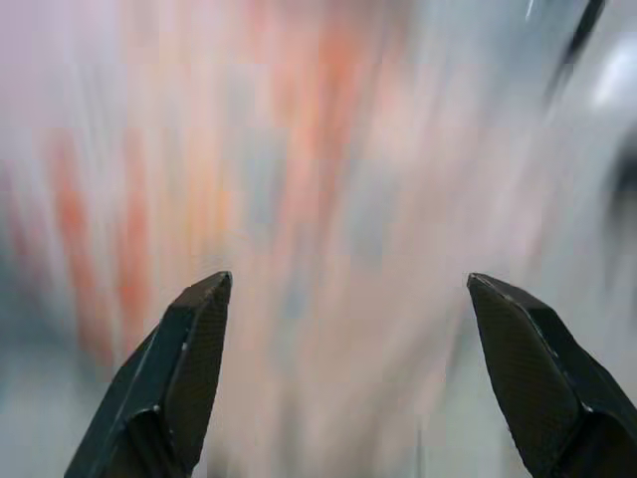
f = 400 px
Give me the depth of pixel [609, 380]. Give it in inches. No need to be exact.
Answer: about 3 in
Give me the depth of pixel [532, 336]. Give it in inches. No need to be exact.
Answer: about 3 in
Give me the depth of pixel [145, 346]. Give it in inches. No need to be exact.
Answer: about 3 in
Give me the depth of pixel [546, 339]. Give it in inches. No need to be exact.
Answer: about 3 in
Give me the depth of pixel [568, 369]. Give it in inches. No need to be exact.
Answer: about 3 in
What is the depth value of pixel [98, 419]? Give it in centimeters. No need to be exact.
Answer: about 7 cm
